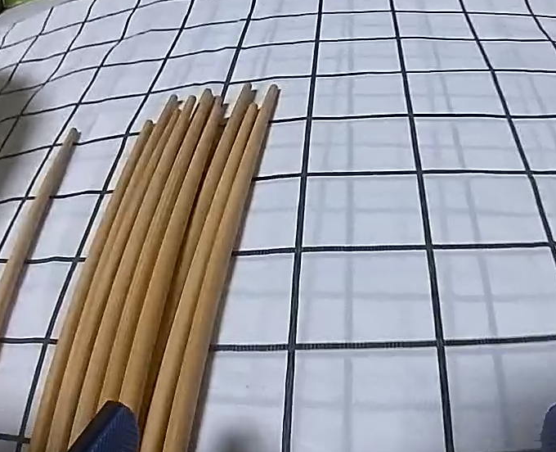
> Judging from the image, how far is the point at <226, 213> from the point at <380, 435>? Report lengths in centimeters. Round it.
Approximately 10 centimeters.
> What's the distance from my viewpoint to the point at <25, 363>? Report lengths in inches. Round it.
Depth: 7 inches.
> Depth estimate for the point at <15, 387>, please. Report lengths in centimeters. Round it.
I'd say 16 centimeters.
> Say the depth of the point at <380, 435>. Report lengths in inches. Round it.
Roughly 5 inches from the viewpoint.
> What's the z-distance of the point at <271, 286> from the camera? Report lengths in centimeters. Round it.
Maybe 17 centimeters.
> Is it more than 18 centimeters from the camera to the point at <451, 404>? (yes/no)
No.
